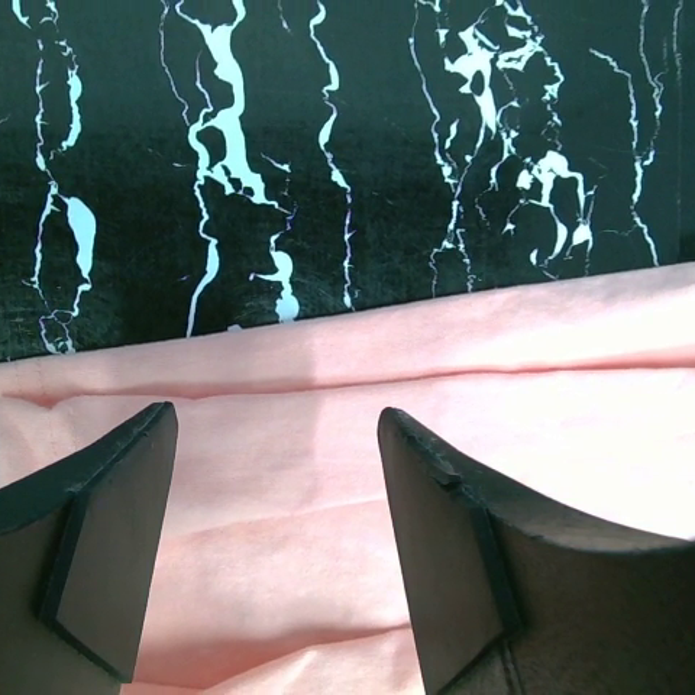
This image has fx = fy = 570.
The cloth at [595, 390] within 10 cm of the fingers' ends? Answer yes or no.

no

